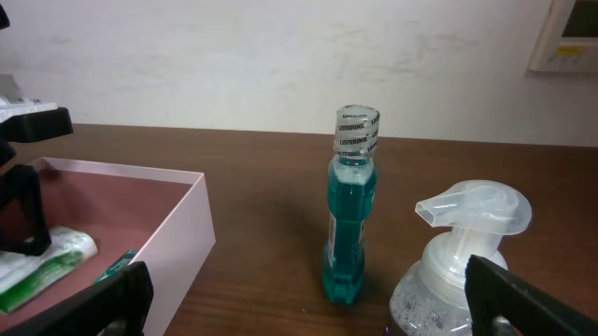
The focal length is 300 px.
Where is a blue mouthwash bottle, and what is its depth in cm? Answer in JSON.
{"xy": [351, 168], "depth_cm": 21.7}
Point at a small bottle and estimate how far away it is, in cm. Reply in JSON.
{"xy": [482, 208], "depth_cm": 13.8}
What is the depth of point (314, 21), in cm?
51.7
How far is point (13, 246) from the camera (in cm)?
23.6
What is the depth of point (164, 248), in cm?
24.2
